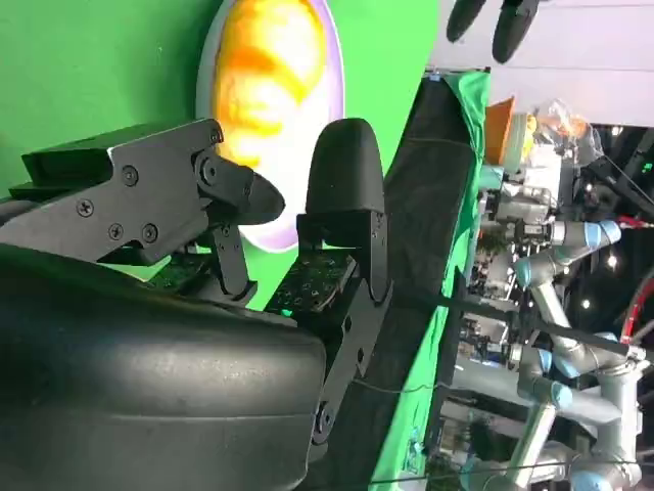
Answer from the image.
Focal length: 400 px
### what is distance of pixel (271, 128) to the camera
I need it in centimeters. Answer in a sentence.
Pixel (271, 128) appears at a camera distance of 21 centimeters.

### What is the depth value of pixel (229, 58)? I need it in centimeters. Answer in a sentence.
Pixel (229, 58) has a depth from the camera of 19 centimeters.

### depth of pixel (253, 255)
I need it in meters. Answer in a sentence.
The depth of pixel (253, 255) is 0.29 meters.

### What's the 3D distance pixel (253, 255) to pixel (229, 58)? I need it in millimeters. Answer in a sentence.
distance from pixel (253, 255) to pixel (229, 58) is roughly 141 millimeters

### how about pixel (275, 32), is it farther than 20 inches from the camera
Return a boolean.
False

